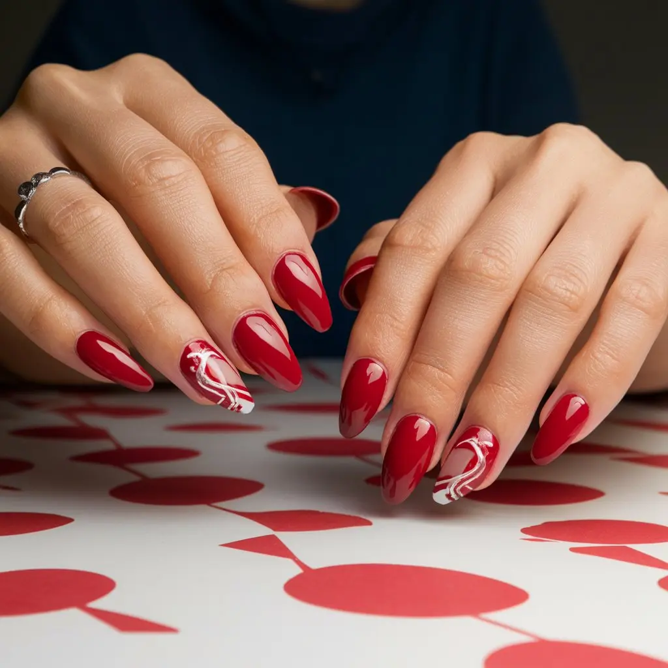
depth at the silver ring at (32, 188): 28.4 cm
